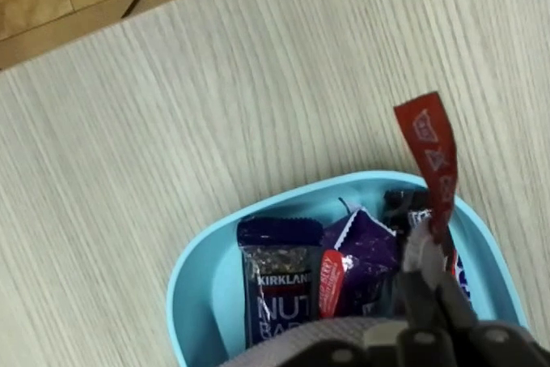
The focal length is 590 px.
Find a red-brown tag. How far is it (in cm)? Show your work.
Pixel: (433, 154)
Endpoints: (416, 98), (451, 212)
Size in the image = sqrt((451 - 416)^2 + (212 - 98)^2) = 119 px
Actual size ≈ 3.5 cm
Depth = focal length * actual size / size in the image = 590 * 3.5 / 119 = 17.4 cm
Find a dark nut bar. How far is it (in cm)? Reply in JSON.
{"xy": [283, 279], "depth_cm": 32.2}
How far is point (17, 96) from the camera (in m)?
0.346
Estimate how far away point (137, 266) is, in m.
0.364
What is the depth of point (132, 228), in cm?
35.8
